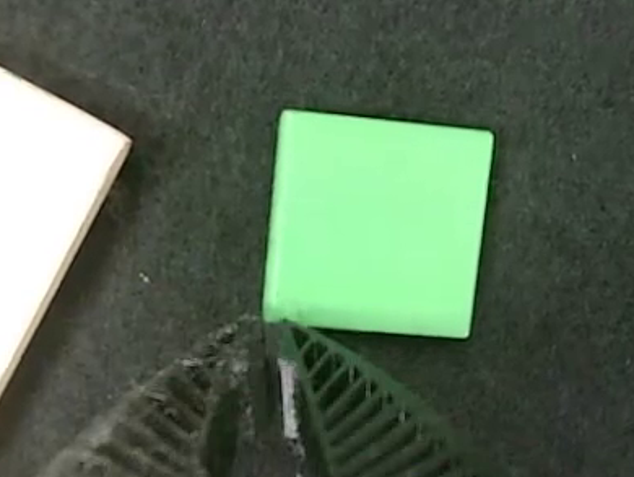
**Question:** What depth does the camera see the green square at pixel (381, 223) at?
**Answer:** About 0.126 metres.

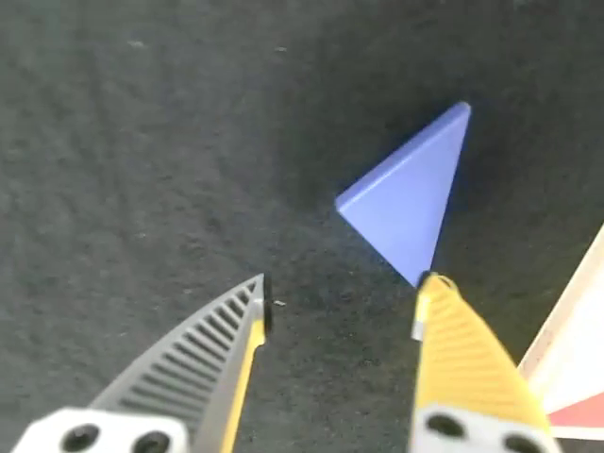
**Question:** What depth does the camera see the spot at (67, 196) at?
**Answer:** About 0.125 metres.

